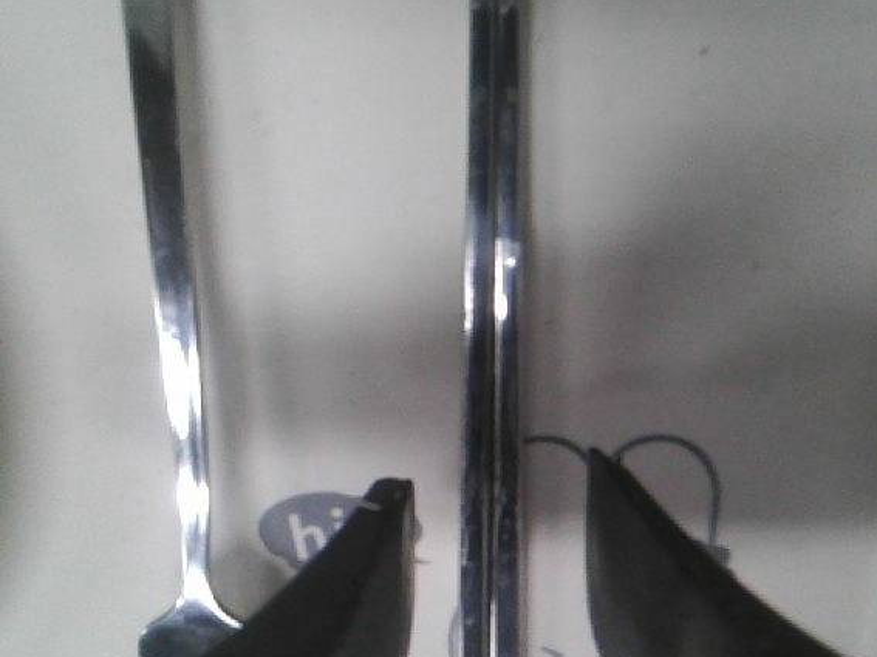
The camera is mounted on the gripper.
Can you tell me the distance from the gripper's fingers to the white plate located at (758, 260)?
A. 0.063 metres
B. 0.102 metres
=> A
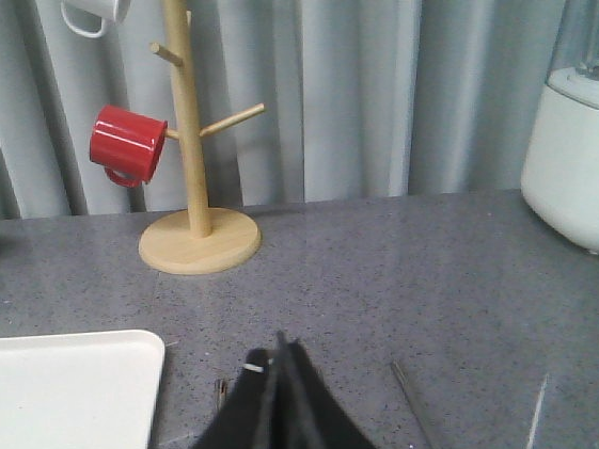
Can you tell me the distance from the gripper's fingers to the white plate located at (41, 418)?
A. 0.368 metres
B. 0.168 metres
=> A
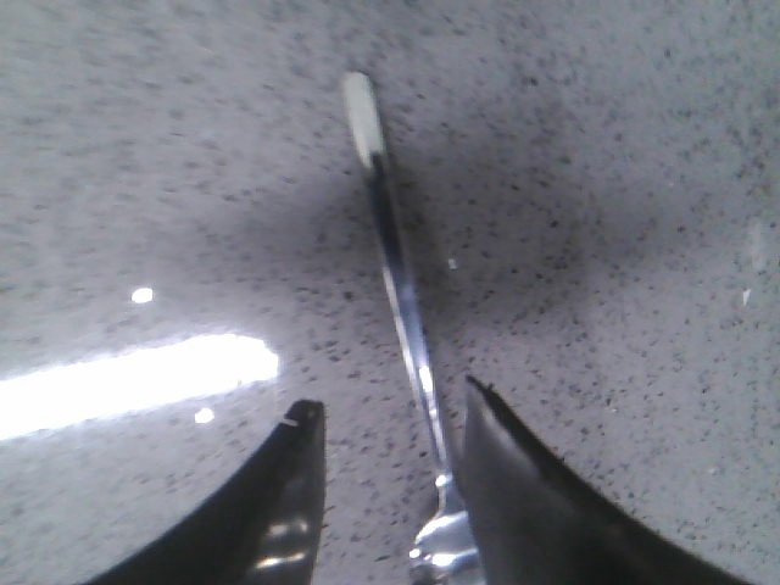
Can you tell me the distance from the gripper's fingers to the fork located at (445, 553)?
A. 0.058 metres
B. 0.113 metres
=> B
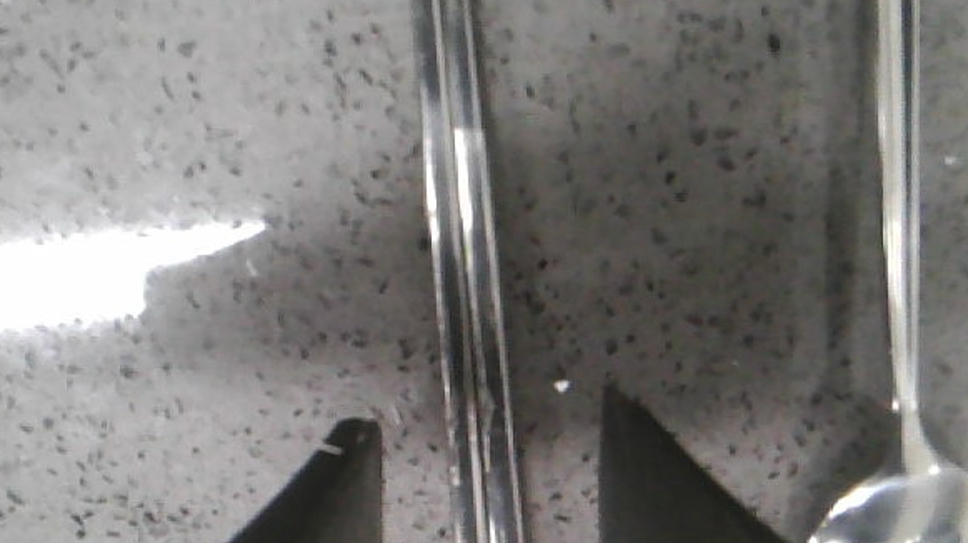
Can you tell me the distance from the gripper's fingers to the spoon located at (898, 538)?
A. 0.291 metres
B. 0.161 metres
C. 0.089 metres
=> C
